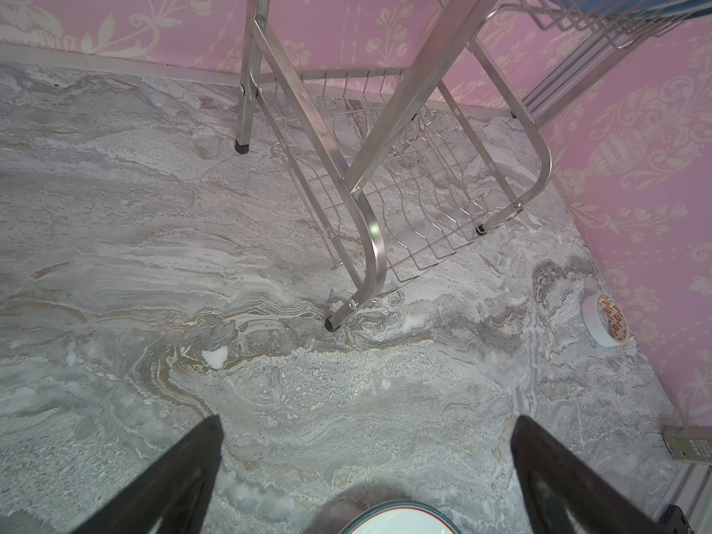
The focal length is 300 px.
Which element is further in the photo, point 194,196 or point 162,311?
point 194,196

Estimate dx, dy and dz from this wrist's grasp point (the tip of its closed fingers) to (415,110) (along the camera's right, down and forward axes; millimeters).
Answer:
(28, -123, 55)

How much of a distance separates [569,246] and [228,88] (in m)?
0.664

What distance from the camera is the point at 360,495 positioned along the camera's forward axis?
0.289m

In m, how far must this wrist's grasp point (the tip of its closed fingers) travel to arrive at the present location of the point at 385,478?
0.258

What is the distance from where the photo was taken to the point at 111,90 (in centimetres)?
33.0

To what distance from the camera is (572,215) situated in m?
0.698

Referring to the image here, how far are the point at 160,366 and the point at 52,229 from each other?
0.145 meters

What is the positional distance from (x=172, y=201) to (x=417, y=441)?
0.353 meters

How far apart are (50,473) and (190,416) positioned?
0.281ft

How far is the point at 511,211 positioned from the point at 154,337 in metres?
0.458

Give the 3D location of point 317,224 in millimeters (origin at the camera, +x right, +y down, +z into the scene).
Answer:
(-48, -50, 376)

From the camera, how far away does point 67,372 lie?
9.40 inches

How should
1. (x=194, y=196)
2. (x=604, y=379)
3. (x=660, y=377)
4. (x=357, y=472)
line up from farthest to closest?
(x=660, y=377)
(x=604, y=379)
(x=194, y=196)
(x=357, y=472)

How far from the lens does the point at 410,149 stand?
0.501 metres

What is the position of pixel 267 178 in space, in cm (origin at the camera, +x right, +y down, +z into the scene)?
(-10.7, -10.1, 37.0)

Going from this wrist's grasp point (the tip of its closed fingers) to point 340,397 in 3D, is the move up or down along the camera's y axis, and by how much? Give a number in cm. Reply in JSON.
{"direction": "down", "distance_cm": 7.7}

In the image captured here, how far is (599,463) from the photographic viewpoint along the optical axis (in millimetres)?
423

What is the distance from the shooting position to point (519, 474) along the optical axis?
9.1cm

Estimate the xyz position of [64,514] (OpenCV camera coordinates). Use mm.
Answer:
(-197, 157, 214)

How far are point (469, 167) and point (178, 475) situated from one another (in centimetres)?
58.6

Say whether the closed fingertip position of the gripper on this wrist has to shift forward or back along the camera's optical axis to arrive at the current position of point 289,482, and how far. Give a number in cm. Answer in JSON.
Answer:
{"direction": "forward", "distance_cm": 17.6}

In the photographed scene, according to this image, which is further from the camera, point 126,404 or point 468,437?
point 468,437

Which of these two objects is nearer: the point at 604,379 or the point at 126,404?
the point at 126,404

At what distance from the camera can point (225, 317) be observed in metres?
0.297

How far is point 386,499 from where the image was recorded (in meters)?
0.297

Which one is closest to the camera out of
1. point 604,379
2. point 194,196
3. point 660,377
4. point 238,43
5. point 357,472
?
point 357,472
